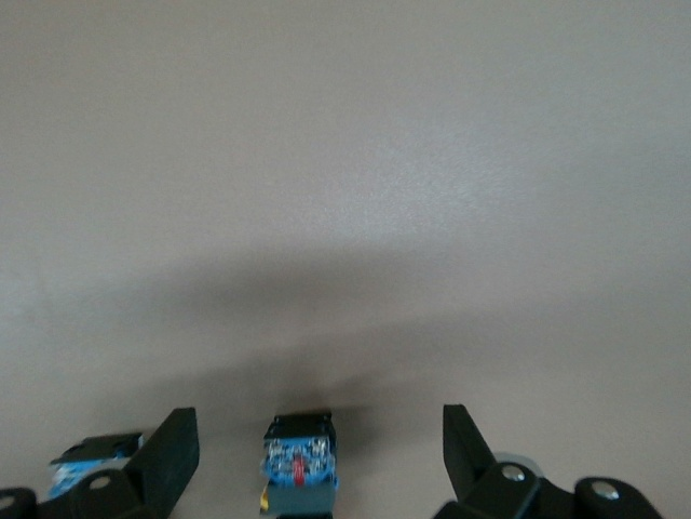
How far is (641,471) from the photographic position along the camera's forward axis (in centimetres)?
22.6

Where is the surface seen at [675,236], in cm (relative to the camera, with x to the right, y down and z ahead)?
(17.3, -1.3, 21.9)

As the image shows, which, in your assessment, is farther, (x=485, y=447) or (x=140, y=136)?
(x=140, y=136)

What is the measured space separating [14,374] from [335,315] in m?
0.18

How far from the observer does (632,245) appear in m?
0.22

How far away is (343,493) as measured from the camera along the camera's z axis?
230 mm

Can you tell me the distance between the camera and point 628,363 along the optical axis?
22.3 cm

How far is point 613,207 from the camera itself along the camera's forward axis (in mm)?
219

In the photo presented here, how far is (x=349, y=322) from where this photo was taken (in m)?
0.22

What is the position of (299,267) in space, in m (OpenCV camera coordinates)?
(-0.026, 0.003, 0.223)

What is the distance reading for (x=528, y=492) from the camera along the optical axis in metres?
0.10

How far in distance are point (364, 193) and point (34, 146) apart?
178 mm

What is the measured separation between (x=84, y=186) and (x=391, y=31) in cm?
18.1

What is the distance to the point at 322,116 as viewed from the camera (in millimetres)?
218

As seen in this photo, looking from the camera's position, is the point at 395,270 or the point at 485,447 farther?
the point at 395,270

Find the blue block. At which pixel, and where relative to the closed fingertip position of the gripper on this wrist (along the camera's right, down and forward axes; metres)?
(300, 467), offset (-0.012, 0.040, 0.037)

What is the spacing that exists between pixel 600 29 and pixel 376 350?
204mm
